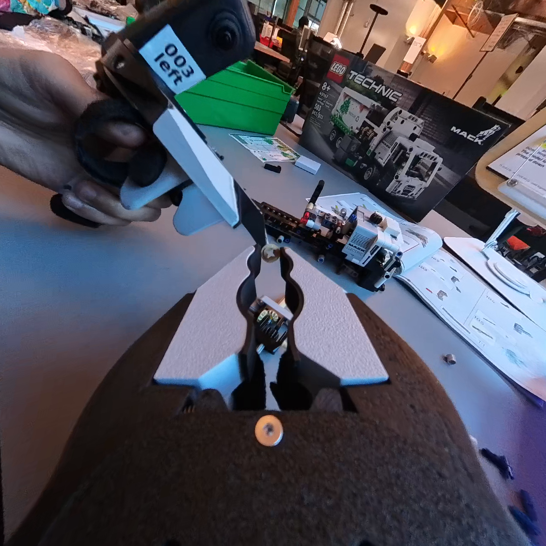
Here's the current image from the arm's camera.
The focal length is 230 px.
Q: Is the spot at (467,222) or is the spot at (152,211) the farther one from the camera?
A: the spot at (467,222)
B: the spot at (152,211)
A: A
Q: Is the spot at (369,388) or is the spot at (395,237) the farther one from the camera?
A: the spot at (369,388)
B: the spot at (395,237)
A: B
Q: Is the spot at (303,224) or is the spot at (31,332) the farther one from the camera?
A: the spot at (303,224)
B: the spot at (31,332)
A: A
Q: distance from the spot at (31,332) to the spot at (467,222)?
A: 50 cm
B: 106 cm
C: 154 cm
D: 73 cm
A: C
